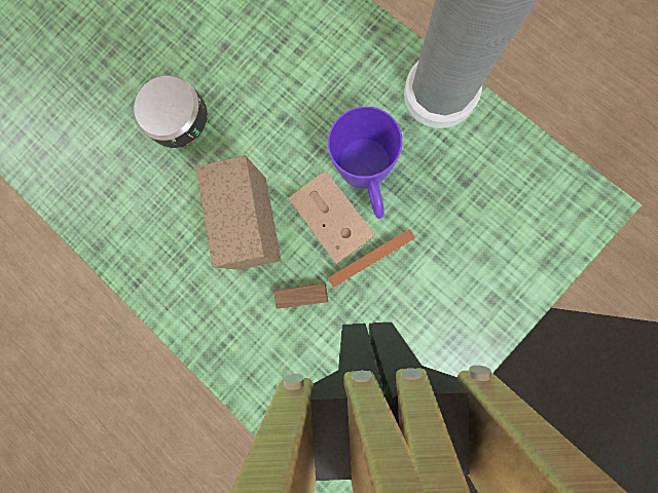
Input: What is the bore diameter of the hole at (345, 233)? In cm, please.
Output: approx. 1.3 cm
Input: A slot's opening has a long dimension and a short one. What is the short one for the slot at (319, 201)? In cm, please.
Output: approx. 1.0 cm
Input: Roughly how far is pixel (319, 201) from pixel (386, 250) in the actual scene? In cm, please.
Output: approx. 10.2 cm
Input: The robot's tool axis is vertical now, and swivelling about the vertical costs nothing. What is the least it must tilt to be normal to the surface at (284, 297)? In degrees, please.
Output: approx. 0 degrees
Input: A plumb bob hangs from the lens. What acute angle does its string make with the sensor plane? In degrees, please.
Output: approx. 82 degrees
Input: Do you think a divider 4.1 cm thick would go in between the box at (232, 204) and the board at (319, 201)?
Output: no
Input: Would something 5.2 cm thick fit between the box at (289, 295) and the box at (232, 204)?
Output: no
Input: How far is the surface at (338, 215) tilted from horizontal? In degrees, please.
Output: approx. 0 degrees
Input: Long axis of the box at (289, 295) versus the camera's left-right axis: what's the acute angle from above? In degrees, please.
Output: approx. 8 degrees
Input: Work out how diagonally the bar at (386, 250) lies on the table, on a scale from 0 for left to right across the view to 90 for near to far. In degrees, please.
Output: approx. 31 degrees
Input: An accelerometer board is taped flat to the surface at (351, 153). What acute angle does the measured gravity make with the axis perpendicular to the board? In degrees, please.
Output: approx. 0 degrees
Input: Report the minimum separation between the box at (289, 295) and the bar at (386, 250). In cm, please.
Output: approx. 0.6 cm
